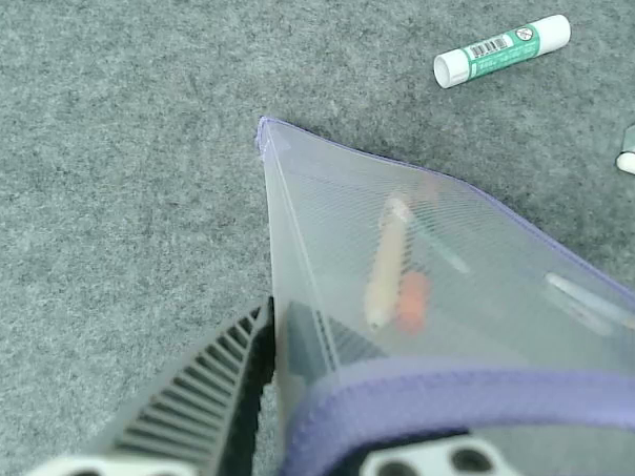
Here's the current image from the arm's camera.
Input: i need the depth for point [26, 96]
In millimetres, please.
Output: I'd estimate 279mm.
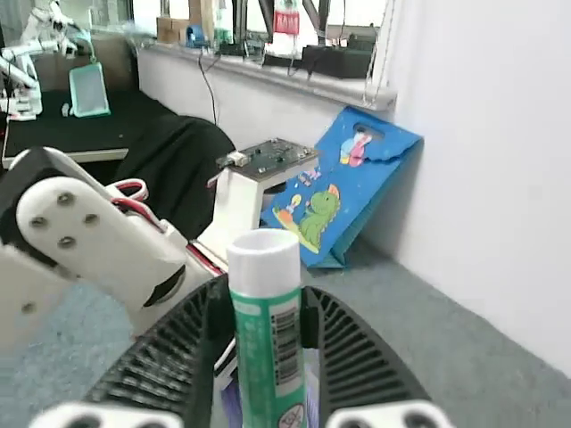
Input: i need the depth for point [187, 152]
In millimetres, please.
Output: I'd estimate 953mm.
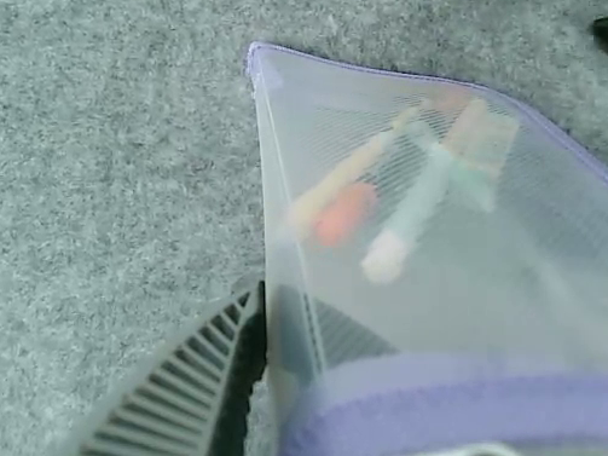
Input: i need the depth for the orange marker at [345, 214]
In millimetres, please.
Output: I'd estimate 190mm.
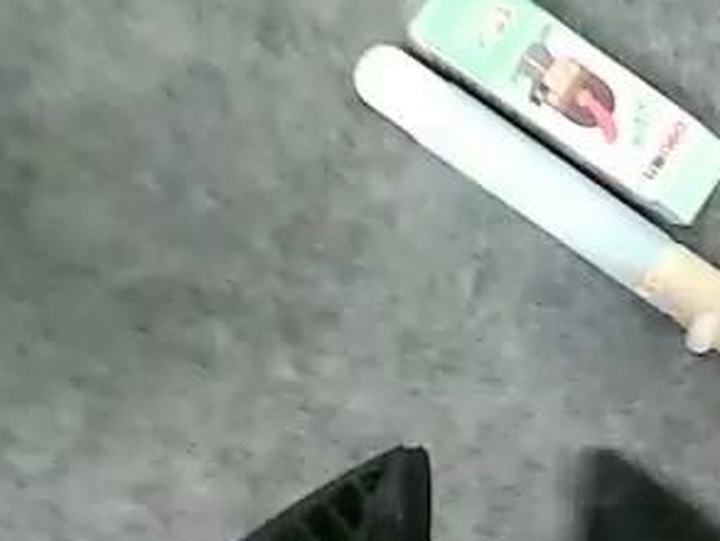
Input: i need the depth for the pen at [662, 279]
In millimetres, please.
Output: I'd estimate 197mm.
